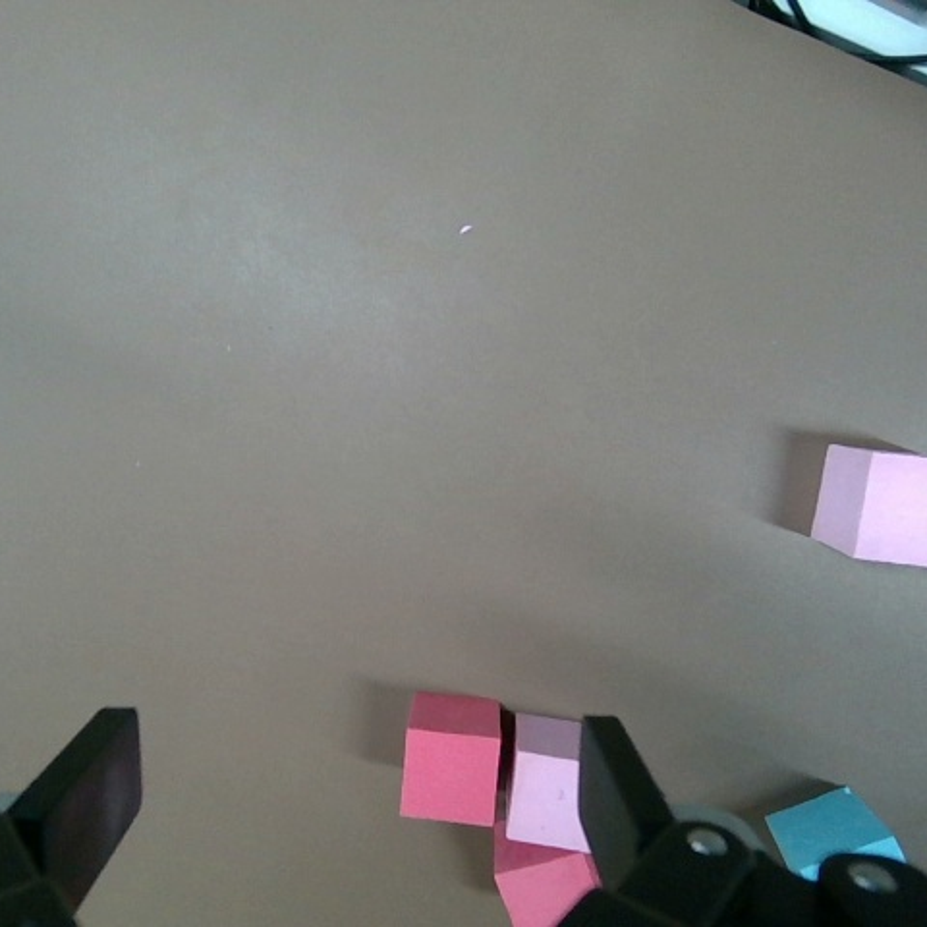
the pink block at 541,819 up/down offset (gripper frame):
down: 7.2 inches
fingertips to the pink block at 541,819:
14.0 inches
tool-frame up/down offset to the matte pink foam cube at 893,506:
up: 0.7 inches
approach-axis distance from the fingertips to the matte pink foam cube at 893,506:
10.5 inches
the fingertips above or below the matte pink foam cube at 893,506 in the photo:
below
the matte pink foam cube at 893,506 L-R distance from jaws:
right: 11.4 inches
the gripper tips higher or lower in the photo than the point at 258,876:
higher
